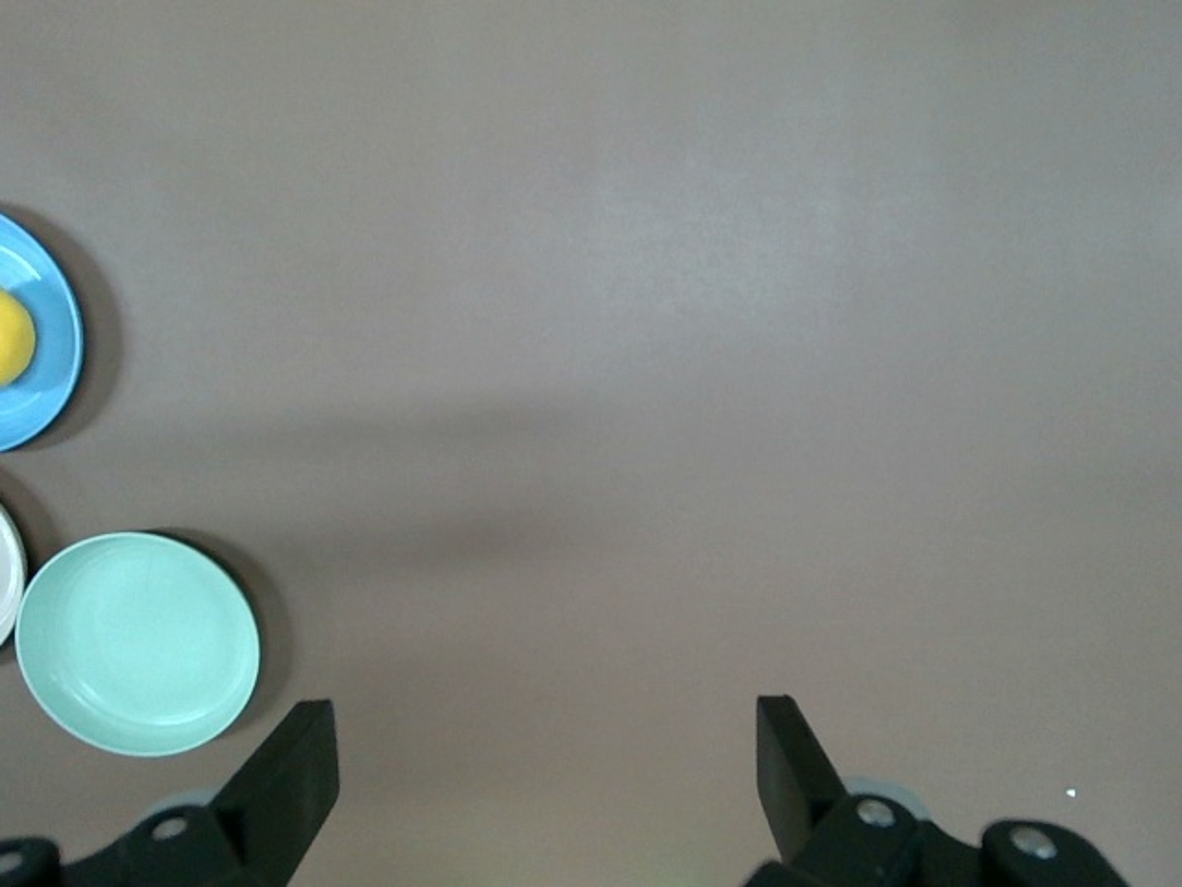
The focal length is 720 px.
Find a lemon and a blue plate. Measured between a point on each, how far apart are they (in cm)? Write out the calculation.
Lemon: at (10, 337), depth: about 52.8 cm
Blue plate: at (47, 361), depth: about 56.1 cm
Gap in the image plane: about 1.4 cm
Depth gap = 56.1 - 52.8 = 3.3 cm
Total distance = sqrt(gap in the image plane^2 + depth gap^2) = sqrt(1.4^2 + 3.3^2) = 3.6 cm
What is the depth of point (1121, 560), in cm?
61.2
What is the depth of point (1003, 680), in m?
0.631
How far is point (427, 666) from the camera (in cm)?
62.5
